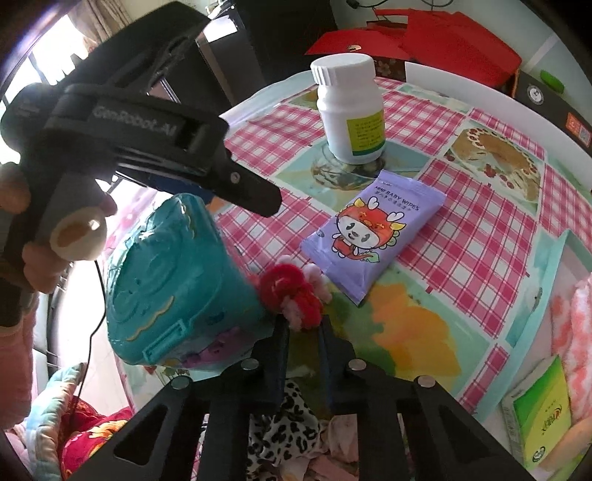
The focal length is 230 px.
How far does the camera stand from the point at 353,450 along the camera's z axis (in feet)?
0.260

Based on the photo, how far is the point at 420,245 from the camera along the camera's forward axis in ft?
0.474

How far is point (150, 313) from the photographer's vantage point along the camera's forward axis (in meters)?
0.075

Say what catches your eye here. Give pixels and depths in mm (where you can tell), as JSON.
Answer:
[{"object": "leopard-print fabric", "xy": [289, 418], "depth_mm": 92}, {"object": "green box", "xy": [544, 414]}]

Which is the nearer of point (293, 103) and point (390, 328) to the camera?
point (390, 328)

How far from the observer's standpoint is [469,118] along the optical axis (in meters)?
0.189

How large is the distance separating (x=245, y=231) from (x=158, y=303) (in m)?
0.129

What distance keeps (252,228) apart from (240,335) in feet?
0.347

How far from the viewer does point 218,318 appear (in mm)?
88

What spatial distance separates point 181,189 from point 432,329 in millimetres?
211

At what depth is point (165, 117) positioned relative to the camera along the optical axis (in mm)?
49

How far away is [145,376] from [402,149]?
331 mm

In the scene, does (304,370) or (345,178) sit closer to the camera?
(304,370)

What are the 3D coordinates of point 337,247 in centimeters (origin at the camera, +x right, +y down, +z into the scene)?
(2.5, -0.9, 14.7)

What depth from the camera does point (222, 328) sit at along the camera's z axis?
0.318 feet

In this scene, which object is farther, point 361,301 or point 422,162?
point 422,162

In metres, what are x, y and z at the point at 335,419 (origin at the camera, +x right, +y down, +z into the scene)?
(0.018, 0.081, 0.095)

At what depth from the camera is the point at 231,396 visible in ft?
0.204
